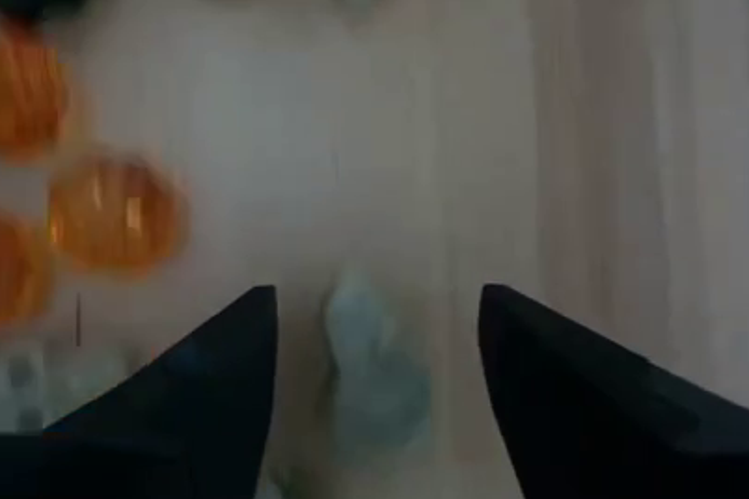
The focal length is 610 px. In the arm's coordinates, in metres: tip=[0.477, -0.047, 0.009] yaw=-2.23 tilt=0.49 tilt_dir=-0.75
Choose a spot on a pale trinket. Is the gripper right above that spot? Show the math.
Pale trinket: pixel (367, 375)
Going straight down, the gripper lands at: (361, 309)
Offset right in the image ≈ 0.001 m
Offset up in the image ≈ -0.013 m
Image right, in the arm's axes = (cos(yaw), sin(yaw)) = (cos(-2.23), sin(-2.23)) = (-0.612, -0.790)
Image up, in the arm's axes = (-sin(yaw), cos(yaw)) = (0.790, -0.612)
Move = offset right × image right + offset up × image up = 0.001 × (-0.612, -0.790) + (-0.013) × (0.790, -0.612) = (-0.011, 0.007) m
Target = tip + move = (0.477, -0.047) + (-0.011, 0.007) = (0.466, -0.040) m
Length of the move = √((-0.011)² + 0.007²) = 0.013 m
Lined up (within 0.02 m)? 0.013 < 0.02, so yes
